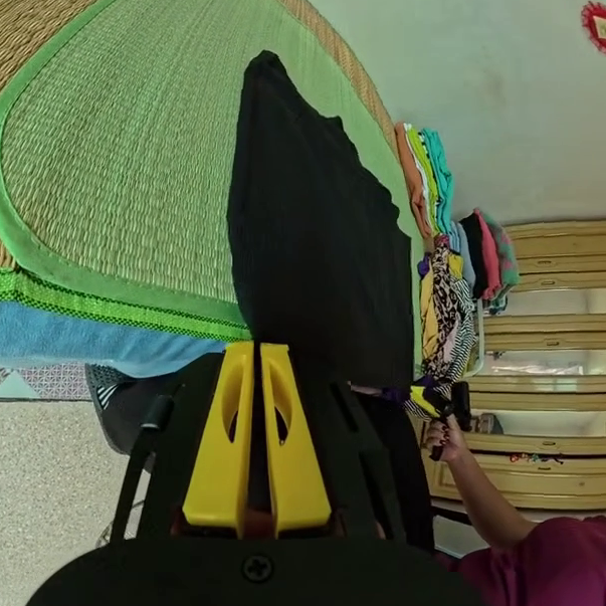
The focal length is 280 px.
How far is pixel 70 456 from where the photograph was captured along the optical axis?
1.727 feet

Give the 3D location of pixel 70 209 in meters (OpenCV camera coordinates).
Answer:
(-0.147, -0.069, 0.142)

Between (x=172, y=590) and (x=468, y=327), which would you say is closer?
(x=172, y=590)

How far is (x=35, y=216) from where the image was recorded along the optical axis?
0.392ft

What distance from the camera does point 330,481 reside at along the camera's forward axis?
0.064 m

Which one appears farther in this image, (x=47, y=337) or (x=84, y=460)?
(x=84, y=460)

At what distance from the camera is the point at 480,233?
1600mm

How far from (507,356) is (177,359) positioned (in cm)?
229.1

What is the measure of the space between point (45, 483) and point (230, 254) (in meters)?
0.825

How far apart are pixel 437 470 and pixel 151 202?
8.040 feet

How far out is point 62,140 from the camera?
0.135m

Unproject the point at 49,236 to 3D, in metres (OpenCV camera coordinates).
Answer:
(-0.151, -0.049, 0.128)

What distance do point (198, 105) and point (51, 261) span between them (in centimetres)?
23.5

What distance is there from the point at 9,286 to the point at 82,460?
2.564 ft

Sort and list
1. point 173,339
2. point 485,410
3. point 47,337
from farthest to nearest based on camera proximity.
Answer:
point 485,410
point 173,339
point 47,337

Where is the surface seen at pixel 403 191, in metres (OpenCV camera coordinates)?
(0.415, -0.460, 1.101)

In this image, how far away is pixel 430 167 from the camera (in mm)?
1117

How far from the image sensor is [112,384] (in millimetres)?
592

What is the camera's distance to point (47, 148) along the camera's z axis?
0.126 metres

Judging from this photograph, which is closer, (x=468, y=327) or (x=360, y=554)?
(x=360, y=554)

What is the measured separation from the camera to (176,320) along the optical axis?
0.202 metres

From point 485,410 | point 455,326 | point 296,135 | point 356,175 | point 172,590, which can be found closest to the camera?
point 172,590

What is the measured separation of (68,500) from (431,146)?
189.3 cm
